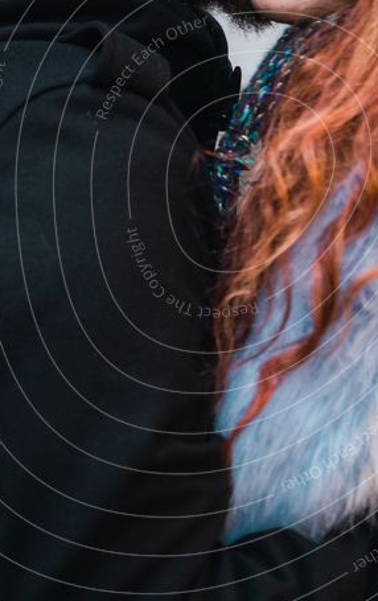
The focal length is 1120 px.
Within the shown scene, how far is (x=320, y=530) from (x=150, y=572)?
15 centimetres

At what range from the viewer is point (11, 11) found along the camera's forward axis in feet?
2.68

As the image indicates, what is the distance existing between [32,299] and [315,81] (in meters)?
0.34

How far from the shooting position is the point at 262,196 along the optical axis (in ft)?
2.99

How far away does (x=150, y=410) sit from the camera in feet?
2.41

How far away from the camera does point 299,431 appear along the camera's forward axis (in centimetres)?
85

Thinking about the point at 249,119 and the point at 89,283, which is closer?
the point at 89,283

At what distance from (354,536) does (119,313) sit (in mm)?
248

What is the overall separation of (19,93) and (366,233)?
0.30 metres

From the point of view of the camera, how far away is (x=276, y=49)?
1001mm

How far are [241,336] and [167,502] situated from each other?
0.57 ft

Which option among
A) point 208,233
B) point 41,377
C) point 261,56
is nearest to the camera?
point 41,377

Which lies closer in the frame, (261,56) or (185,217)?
(185,217)

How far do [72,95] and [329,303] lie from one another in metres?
0.26

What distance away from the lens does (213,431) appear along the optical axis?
0.84 meters

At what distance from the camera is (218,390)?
0.85 m

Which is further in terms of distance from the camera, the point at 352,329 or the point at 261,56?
the point at 261,56

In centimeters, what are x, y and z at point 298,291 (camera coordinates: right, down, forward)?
(9, -1, 88)

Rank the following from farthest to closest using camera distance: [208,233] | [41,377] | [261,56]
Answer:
[261,56]
[208,233]
[41,377]

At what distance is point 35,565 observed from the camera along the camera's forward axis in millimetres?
741

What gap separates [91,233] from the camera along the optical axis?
76cm

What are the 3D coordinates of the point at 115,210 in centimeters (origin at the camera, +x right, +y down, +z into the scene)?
(-5, -6, 75)

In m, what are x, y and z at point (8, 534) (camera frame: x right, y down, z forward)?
(-0.12, 0.15, 0.75)
